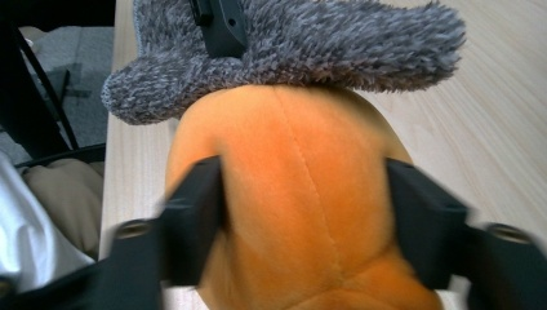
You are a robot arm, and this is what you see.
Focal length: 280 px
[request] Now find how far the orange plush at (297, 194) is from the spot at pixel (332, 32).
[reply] 5.6 cm.
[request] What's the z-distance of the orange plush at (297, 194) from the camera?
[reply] 7.6 cm.
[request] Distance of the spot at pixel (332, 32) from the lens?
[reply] 9.4 cm.
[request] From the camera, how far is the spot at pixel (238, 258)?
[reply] 8.0 cm.
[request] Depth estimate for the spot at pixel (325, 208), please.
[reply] 7.6 cm.
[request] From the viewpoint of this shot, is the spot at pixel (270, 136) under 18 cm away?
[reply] Yes.
